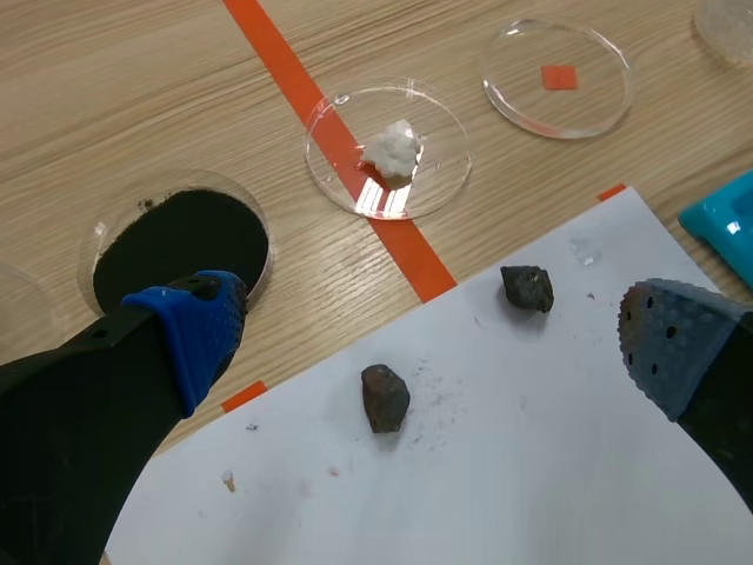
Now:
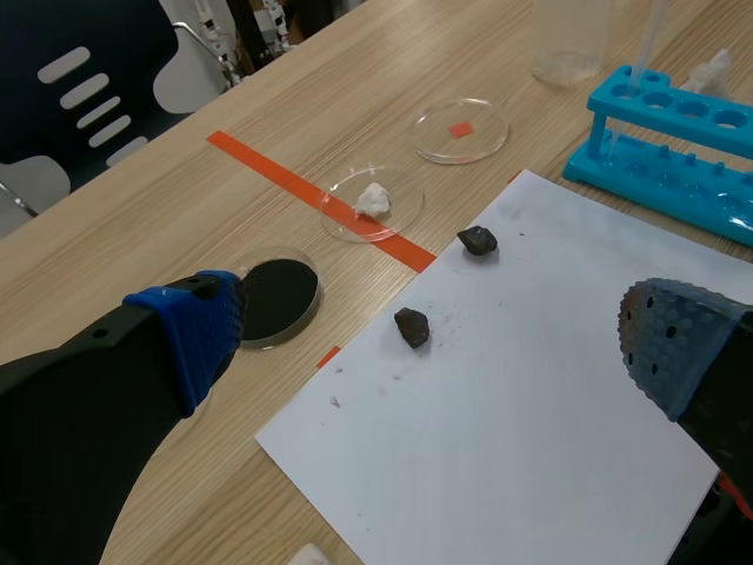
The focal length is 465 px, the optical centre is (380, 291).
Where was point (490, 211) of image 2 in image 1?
[558, 237]
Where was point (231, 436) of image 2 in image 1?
hidden
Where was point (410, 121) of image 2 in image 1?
[492, 29]
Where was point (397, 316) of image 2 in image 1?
[366, 375]
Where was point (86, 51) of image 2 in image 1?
out of view
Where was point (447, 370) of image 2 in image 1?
[412, 487]
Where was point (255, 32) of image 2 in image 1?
out of view
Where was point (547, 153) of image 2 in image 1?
[670, 170]
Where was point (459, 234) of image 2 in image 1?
[504, 269]
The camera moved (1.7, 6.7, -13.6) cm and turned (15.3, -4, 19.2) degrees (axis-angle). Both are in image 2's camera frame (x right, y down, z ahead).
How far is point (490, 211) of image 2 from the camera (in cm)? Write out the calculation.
In image 1: (558, 237)
Lens distortion: small
Corrected for the turn = (558, 237) rotated by (-15.3, 4, -19.2) degrees = (586, 298)
Shift in x = 586 - 490 = 96 px
Pixels from centre = 586 - 380 = 206 px
Depth = (focal length · move right - pixels from centre · move ahead) / shift = (465 · 1.7 - 206 · (-13.6)) / 96 = (790.5 - (-2801.6)) / 96 = 3592.1 / 96 = 37.4 cm
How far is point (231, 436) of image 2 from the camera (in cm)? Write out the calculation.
In image 1: hidden, so can't triangulate
Depth ≈ 29.8 cm
